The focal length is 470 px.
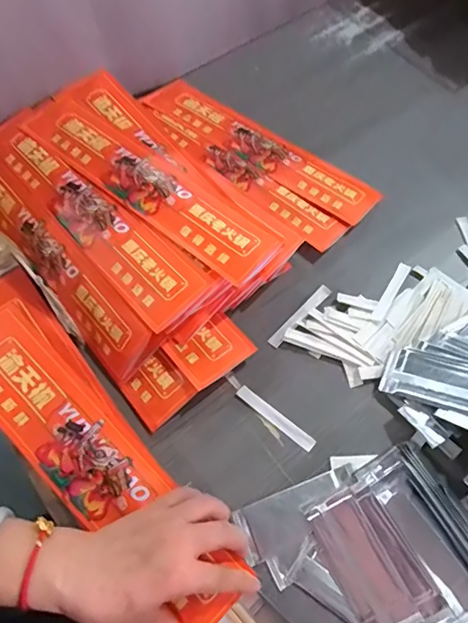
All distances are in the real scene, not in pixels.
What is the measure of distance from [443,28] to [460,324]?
0.500 metres

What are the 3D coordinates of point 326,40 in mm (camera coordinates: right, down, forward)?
(141, -399, 714)

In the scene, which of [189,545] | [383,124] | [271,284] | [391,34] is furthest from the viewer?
[391,34]

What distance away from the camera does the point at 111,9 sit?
1.903 feet

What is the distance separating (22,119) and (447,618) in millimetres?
667

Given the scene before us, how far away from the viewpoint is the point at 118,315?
0.478m

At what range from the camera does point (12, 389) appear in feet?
1.429

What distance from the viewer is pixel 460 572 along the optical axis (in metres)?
0.361

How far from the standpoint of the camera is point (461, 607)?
0.354 meters

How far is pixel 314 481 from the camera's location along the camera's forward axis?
0.428 meters

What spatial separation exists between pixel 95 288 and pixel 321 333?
237 millimetres

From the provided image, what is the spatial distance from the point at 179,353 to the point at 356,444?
196 mm

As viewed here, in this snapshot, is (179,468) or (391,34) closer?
(179,468)

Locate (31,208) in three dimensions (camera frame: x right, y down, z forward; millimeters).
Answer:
(-217, -109, 541)

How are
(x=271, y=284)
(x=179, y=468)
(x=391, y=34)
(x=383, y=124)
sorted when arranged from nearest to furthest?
(x=179, y=468) → (x=271, y=284) → (x=383, y=124) → (x=391, y=34)

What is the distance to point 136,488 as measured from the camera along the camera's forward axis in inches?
15.54

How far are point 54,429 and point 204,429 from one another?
13.6cm

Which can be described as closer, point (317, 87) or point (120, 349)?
point (120, 349)

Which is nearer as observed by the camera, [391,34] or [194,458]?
[194,458]

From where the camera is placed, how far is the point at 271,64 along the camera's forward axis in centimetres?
70.0

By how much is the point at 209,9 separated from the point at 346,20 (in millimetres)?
226

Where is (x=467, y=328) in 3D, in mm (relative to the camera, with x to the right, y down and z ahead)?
(241, 19, 465)

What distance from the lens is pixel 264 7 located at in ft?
2.284
